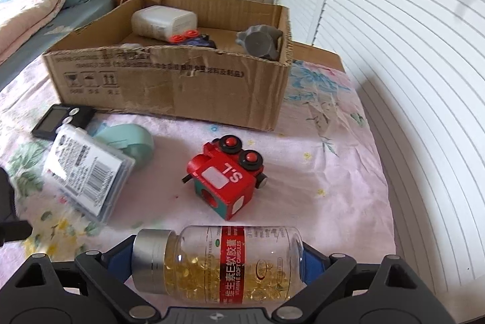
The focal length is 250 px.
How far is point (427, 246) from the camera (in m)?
0.259
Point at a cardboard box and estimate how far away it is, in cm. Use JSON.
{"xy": [227, 86], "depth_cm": 20.0}
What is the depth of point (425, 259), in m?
0.259
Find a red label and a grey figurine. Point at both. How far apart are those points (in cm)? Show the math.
Red label: at (233, 239), depth ≈ 11.6 cm
Grey figurine: at (259, 39), depth ≈ 24.3 cm
Offset across the image ≈ 18.9 cm
Depth offset = 24.3 − 11.6 = 12.7 cm
Total distance = √(offset across the image² + depth offset²) = √(18.9² + 12.7²) = 22.8 cm
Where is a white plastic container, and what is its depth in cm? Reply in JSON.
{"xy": [159, 22], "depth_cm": 30.0}
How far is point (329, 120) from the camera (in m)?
0.252
